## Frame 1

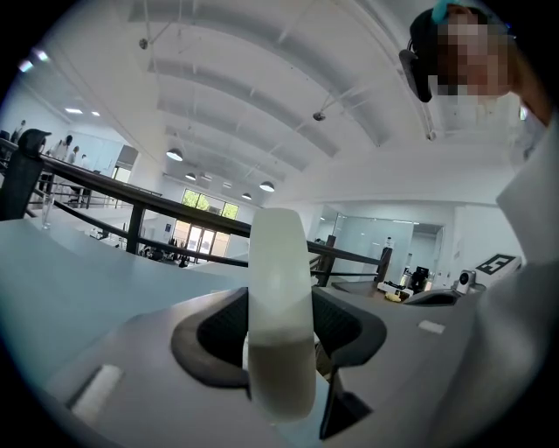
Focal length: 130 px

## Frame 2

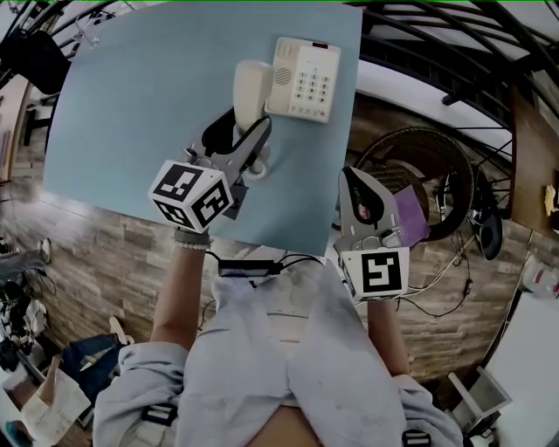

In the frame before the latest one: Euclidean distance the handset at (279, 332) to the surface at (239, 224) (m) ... 0.7
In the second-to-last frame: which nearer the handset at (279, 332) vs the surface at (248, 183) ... handset at (279, 332)
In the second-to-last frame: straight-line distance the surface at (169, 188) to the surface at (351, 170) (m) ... 7.6
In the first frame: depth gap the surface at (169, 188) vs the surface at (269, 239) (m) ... 5.1
